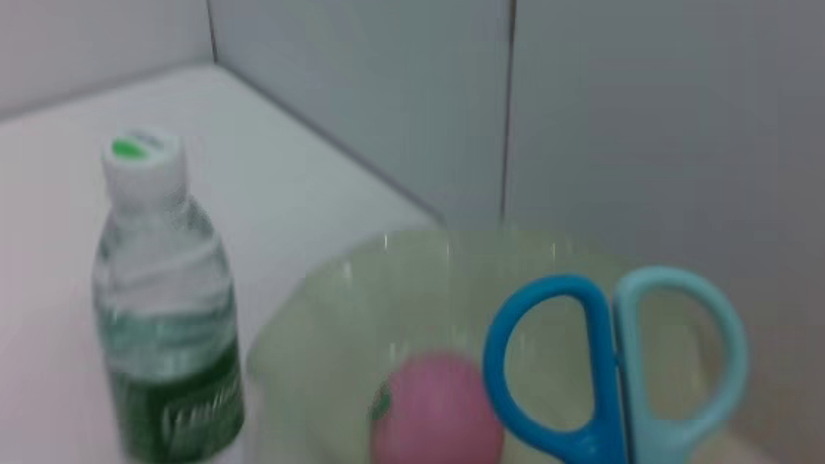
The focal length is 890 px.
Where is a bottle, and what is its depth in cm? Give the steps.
Location: (166, 327)
Opposite edges: (93, 307), (233, 293)
Span in the image = √((233 - 93)² + (307 - 293)²) = 141 px
Real span ≈ 5.9 cm
Distance from the camera = focal length · real span / span in the image = 890 · 5.9 / 141 = 37.2 cm
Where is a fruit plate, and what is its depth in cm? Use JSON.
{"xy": [310, 327], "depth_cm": 46.5}
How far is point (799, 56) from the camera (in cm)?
37.6
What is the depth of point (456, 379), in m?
0.412
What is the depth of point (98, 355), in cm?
51.5
